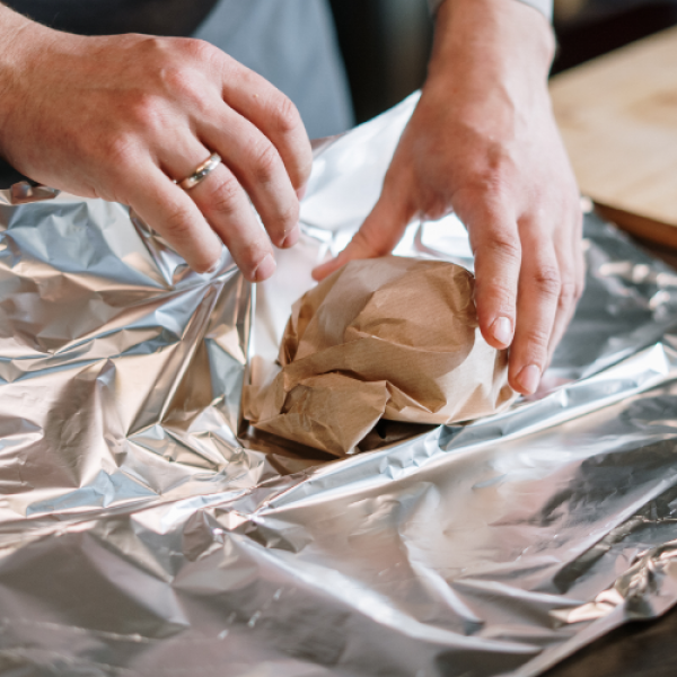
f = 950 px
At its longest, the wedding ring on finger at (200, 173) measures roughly 2.1 cm.
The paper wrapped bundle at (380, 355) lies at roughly 40.5 cm from the camera.
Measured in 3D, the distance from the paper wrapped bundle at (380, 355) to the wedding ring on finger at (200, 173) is 10.9 cm.
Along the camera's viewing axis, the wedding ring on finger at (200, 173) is 39.9 cm out.
